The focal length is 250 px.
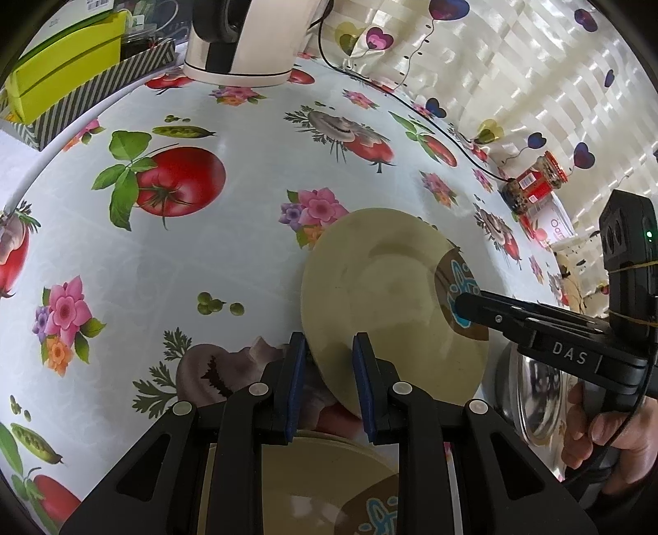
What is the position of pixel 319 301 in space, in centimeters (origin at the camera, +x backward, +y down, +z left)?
(-13.0, 1.3, 0.4)

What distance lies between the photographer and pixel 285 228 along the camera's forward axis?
0.157m

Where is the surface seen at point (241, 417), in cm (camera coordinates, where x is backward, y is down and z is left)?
(-6.2, 4.1, 2.5)

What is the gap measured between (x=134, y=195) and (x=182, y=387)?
0.404ft

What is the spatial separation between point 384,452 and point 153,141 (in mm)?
272

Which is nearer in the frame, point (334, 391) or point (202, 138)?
point (334, 391)

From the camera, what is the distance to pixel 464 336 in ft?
0.532

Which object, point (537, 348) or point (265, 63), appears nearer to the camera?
point (537, 348)

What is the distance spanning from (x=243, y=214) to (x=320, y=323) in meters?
0.083

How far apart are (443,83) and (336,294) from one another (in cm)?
44.5

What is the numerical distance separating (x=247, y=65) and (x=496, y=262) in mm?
360

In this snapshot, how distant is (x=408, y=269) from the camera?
0.563 ft

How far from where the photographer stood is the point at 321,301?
13.0 centimetres

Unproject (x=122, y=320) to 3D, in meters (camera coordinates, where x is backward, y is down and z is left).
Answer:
(-0.098, 0.023, 0.106)

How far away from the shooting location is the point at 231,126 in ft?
0.584

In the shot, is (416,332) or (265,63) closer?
(416,332)

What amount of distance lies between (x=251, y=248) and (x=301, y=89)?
23.9cm

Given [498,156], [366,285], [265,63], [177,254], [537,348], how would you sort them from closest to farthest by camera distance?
1. [537,348]
2. [177,254]
3. [366,285]
4. [265,63]
5. [498,156]

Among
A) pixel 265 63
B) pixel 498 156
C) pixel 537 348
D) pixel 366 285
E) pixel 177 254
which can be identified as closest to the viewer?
pixel 537 348

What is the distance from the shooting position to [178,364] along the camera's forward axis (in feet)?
0.339

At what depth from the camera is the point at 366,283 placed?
0.154m

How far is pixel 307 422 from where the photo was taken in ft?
0.382

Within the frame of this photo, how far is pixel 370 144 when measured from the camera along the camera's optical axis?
0.793 feet
